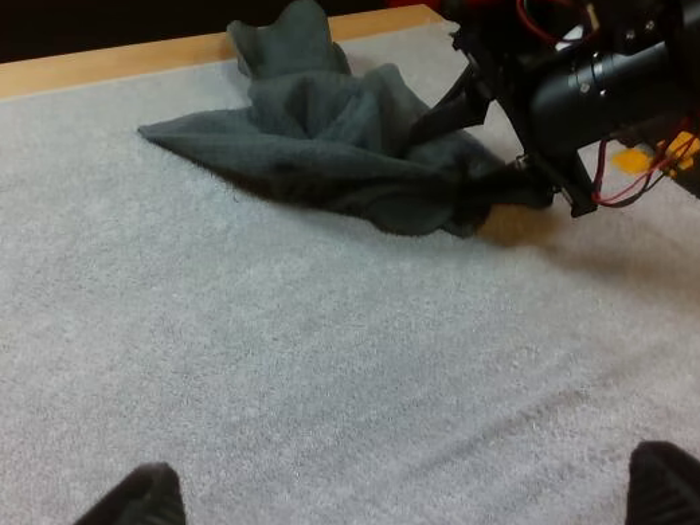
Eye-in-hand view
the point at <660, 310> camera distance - 514 millimetres.
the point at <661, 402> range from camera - 452 millimetres.
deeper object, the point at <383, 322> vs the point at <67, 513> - The point at <383, 322>.
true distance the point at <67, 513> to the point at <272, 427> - 94 millimetres.
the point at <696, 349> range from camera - 490 millimetres.
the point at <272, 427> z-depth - 381 millimetres.
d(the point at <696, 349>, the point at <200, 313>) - 295 millimetres.
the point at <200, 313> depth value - 424 millimetres.
